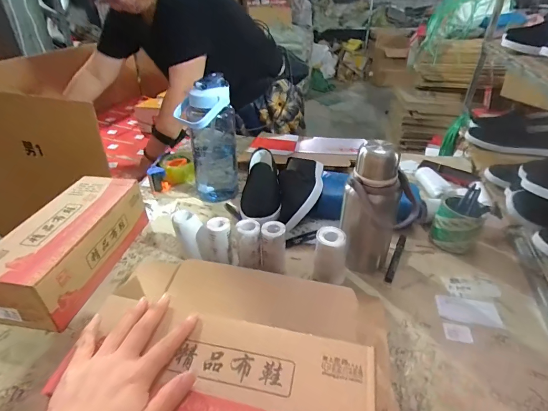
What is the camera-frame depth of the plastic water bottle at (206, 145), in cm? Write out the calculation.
Edges: (197, 80), (221, 202)
True size parallel to the image plane ≈ 29.5 cm
Apparent size = √((221 − 197)² + (202 − 80)²) = 124 px
Focal length ≈ 330 px
Depth = focal length × true size ÷ apparent size = 330 × 29.5 ÷ 124 = 78.5 cm
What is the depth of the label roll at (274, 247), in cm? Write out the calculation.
Edges: (273, 221), (273, 272)
True size parallel to the image plane ≈ 9.4 cm
Apparent size = 272 − 221 = 51 px
Depth = focal length × true size ÷ apparent size = 330 × 9.4 ÷ 51 = 60.8 cm
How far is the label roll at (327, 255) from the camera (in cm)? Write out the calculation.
Edges: (333, 226), (327, 283)
True size parallel to the image plane ≈ 10.2 cm
Apparent size = √((333 − 327)² + (283 − 226)²) = 57 px
Depth = focal length × true size ÷ apparent size = 330 × 10.2 ÷ 57 = 59.1 cm
